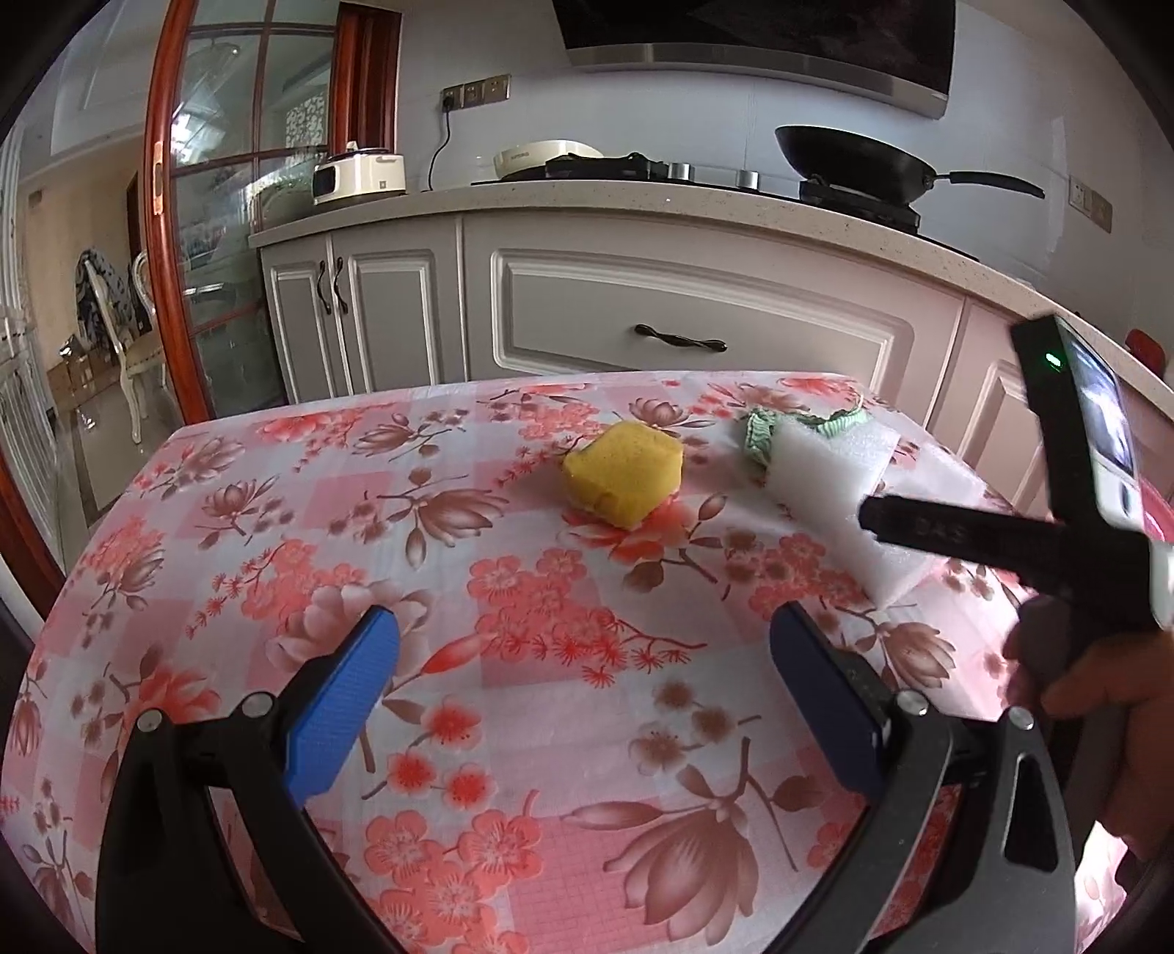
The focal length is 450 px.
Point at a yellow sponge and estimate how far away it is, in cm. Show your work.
Pixel: (629, 468)
Endpoints: (595, 439), (657, 505)
Size in the image = sqrt((657 - 595)^2 + (505 - 439)^2) = 91 px
Physical size ≈ 5.1 cm
Depth = focal length * physical size / size in the image = 450 * 5.1 / 91 = 25.2 cm
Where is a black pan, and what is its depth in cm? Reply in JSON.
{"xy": [850, 160], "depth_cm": 47.2}
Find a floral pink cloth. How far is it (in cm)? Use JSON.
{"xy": [588, 759], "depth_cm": 14.0}
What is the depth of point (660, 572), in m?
0.219
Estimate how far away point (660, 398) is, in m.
0.387
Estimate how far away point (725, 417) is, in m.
0.365
